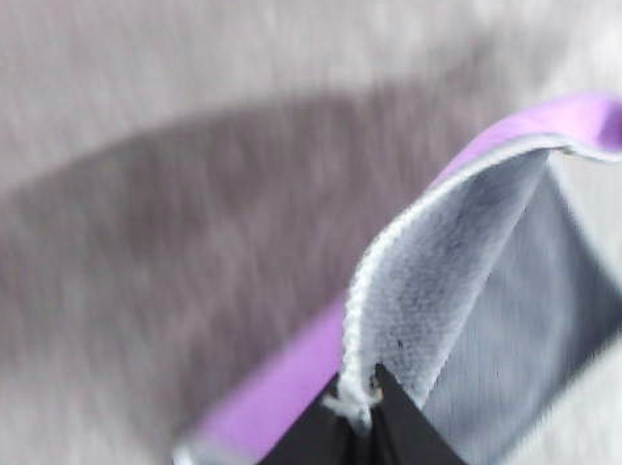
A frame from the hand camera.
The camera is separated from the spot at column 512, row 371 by 28cm.
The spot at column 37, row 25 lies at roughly 19cm from the camera.
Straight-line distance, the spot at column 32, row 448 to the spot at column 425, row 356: 11cm.
